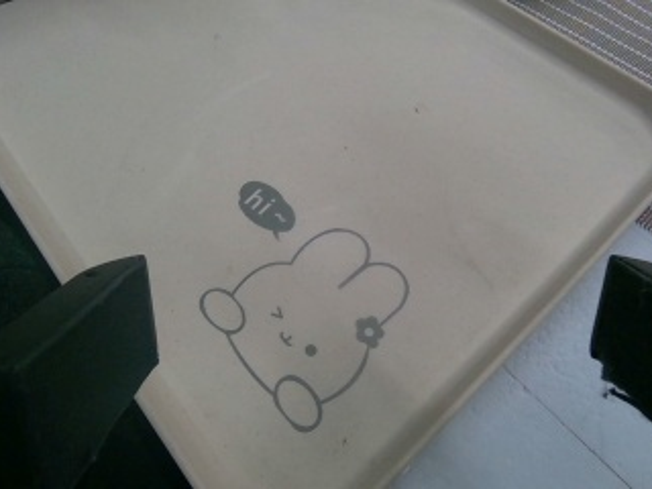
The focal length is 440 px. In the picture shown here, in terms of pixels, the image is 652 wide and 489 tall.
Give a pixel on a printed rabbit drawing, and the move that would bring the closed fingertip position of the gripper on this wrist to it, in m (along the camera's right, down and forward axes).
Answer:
(308,327), offset (-0.017, 0.026, 0.062)

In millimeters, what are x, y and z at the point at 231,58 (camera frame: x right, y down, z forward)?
(-52, -104, 246)

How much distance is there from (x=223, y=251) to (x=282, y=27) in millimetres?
147

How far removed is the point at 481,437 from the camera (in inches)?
6.15

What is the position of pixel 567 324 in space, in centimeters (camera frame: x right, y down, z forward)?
(9.6, 3.2, 17.5)

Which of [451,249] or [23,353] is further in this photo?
[451,249]

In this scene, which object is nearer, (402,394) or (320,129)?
(402,394)

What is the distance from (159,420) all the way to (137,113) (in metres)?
0.15

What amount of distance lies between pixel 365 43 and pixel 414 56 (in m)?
0.03

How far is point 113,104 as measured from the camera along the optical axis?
23.1cm

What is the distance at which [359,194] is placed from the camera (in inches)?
7.98

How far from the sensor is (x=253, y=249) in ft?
0.63

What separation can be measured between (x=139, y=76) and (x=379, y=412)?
0.689ft

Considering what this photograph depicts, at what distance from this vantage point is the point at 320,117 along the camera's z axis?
225 millimetres

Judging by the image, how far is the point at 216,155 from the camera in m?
0.21

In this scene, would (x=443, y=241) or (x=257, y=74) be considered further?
(x=257, y=74)

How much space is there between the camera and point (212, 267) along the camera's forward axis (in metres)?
0.19

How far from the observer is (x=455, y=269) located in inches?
7.28
